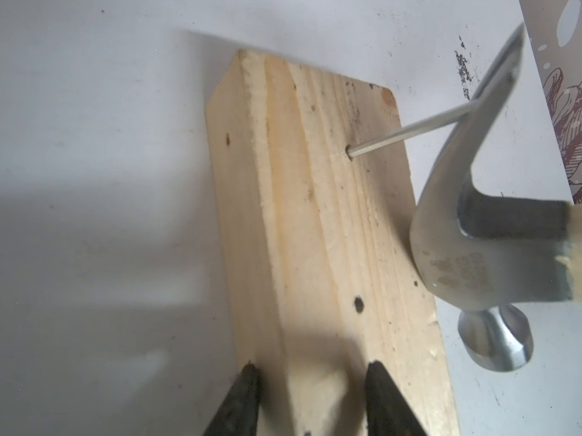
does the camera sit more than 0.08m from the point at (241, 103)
Yes
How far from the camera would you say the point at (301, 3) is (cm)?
16.3
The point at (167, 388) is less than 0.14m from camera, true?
Yes
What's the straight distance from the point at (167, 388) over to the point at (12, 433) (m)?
0.037
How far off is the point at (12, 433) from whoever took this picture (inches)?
3.2
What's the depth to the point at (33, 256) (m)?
0.088
